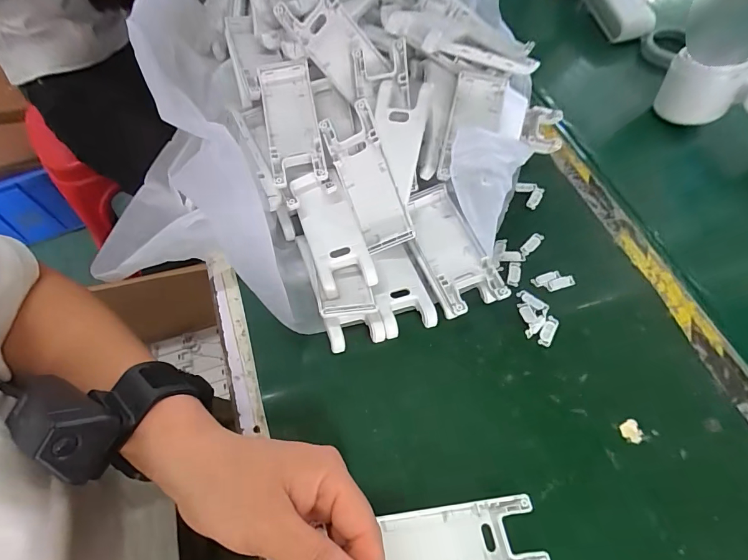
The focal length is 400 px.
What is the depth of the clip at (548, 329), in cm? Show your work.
Endpoints: (553, 316), (541, 346)
Physical size ≈ 2.2 cm
Size in the image = √((553 − 541)² + (346 − 316)²) = 32 px
Depth = focal length × physical size ÷ size in the image = 400 × 2.2 ÷ 32 = 27.5 cm
